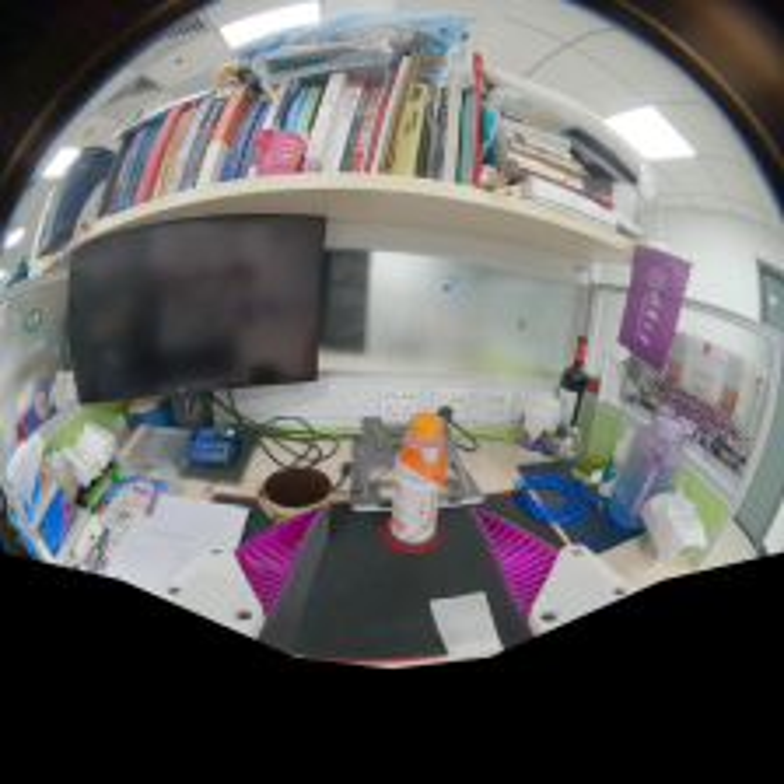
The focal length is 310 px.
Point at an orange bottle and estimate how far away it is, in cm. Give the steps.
Pixel: (421, 470)
Edges: (397, 479), (442, 486)
Size in pixels = √((442 - 397)² + (486 - 479)²) = 46 px
Real size ≈ 5.6 cm
Distance from the camera = focal length × real size / size in pixels = 310 × 5.6 / 46 = 37.7 cm
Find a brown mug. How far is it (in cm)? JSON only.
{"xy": [288, 495], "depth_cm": 40.5}
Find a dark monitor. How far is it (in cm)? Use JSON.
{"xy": [225, 299], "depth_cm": 46.2}
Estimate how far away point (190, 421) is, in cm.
56.0
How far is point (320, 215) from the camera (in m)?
0.48
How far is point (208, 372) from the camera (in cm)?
49.5
